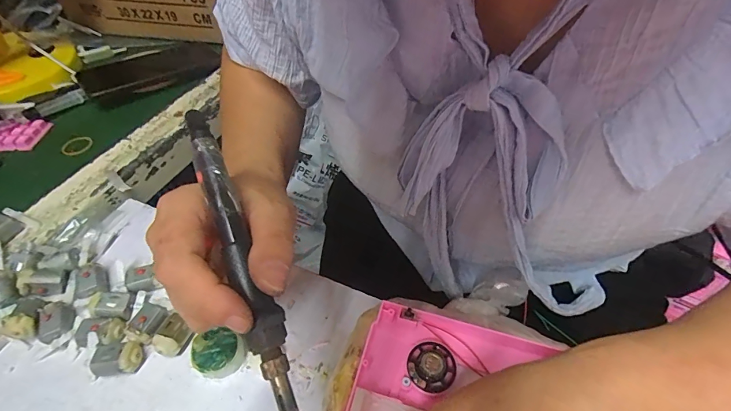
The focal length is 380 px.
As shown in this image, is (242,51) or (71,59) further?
(71,59)

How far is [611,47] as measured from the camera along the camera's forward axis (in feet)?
0.554

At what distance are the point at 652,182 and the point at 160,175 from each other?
1.414ft

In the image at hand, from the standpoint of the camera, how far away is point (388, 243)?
38.5 cm

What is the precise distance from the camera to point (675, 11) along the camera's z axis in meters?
0.152

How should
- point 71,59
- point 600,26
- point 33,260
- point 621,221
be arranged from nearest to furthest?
point 600,26, point 621,221, point 33,260, point 71,59

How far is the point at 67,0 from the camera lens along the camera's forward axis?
0.568m

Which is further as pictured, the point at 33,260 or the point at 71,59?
the point at 71,59

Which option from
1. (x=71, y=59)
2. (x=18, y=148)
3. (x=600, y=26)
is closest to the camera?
(x=600, y=26)

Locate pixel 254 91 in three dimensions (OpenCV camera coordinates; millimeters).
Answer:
(-103, -107, 358)

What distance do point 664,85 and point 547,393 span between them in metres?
0.143

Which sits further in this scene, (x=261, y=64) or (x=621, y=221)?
(x=261, y=64)

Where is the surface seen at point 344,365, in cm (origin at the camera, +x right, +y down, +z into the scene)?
(-1.2, 9.4, 22.5)

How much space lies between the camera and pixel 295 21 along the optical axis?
0.244m

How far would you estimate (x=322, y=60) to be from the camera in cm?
25.8

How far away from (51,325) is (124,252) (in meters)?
0.074

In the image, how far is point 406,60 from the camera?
0.214 m

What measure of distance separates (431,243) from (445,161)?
83 mm

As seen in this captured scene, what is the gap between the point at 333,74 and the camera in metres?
0.254

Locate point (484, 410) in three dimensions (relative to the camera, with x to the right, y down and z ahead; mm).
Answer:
(48, 83, 155)

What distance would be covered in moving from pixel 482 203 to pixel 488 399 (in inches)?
4.82

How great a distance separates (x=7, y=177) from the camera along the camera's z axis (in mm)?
403

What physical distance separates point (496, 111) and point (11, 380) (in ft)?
1.173
